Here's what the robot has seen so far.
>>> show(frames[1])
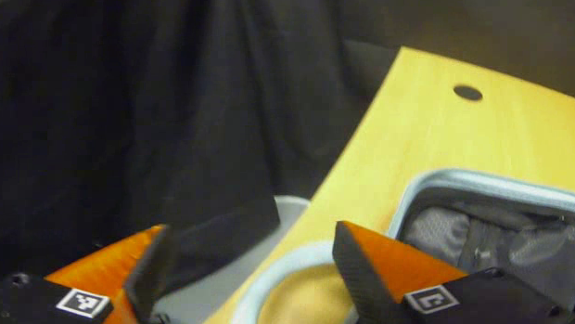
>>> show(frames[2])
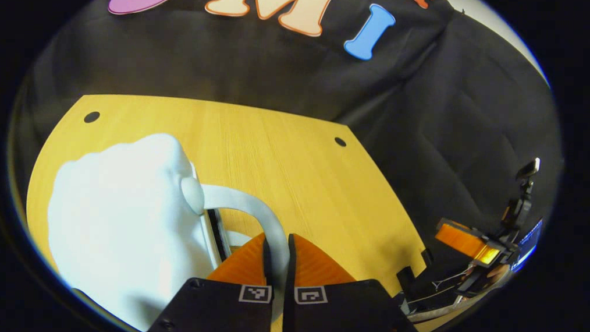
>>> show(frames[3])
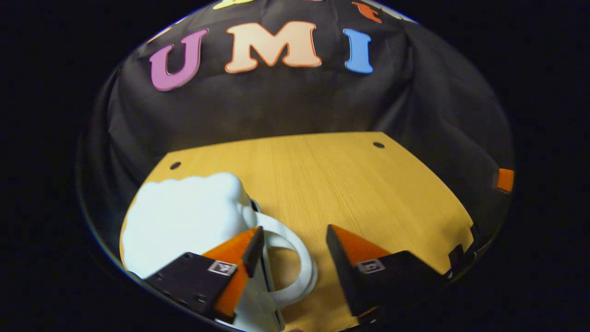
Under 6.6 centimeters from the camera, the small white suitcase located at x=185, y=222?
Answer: no
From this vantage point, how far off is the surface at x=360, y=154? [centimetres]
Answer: 46.3
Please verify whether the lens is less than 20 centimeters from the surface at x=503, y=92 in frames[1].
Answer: no
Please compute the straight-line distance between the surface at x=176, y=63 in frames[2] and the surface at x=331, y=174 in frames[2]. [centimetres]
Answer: 56.0
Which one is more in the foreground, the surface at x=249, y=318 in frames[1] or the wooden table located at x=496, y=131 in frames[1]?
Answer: surface at x=249, y=318 in frames[1]
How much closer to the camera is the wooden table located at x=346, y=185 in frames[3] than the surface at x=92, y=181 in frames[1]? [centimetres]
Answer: 10.2
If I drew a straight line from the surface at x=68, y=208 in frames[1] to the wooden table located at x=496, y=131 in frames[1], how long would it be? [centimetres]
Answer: 69.0
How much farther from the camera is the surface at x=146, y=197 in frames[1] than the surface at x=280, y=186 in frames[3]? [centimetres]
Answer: 23.4
